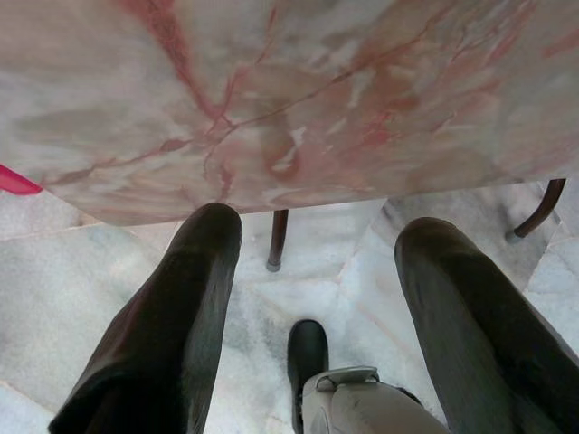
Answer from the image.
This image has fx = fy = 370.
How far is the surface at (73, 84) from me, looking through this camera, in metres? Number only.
0.168
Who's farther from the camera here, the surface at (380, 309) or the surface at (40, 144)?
surface at (380, 309)
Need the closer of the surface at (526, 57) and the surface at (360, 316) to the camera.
surface at (526, 57)
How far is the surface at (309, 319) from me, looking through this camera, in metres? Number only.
0.664
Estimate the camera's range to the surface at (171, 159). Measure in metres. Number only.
0.256
